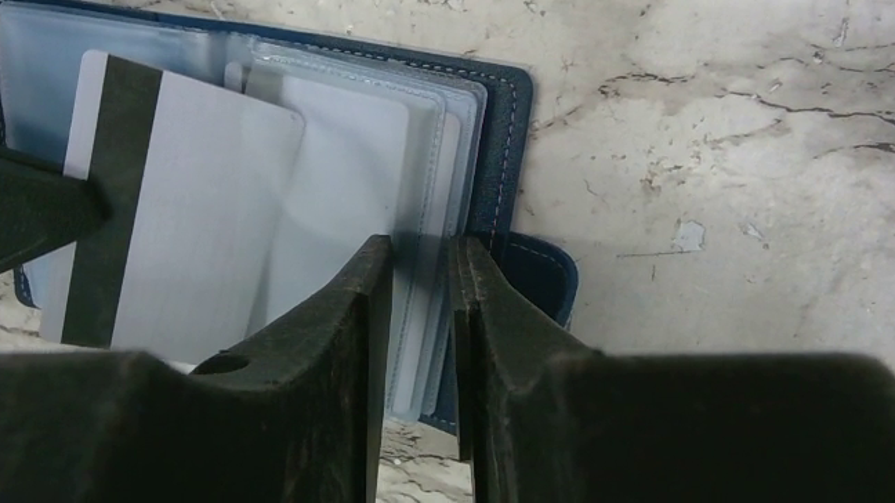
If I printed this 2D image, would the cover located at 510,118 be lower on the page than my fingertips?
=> No
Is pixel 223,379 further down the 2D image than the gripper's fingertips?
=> Yes
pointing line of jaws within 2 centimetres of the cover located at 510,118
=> No
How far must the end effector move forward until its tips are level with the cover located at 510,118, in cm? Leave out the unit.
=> 2.1
